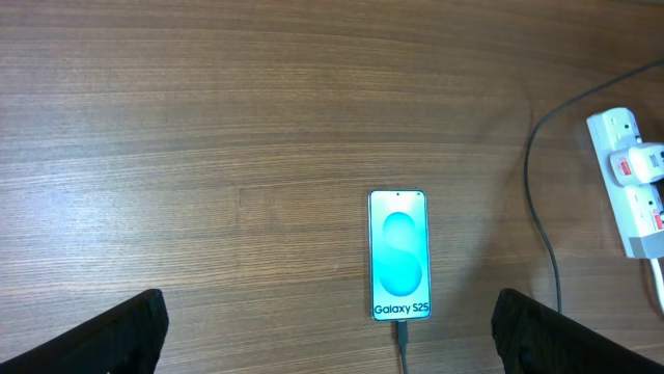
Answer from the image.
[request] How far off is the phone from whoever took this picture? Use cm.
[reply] 38.2 centimetres
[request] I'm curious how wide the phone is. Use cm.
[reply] 7.0 centimetres
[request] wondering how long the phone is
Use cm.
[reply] 14.5 centimetres
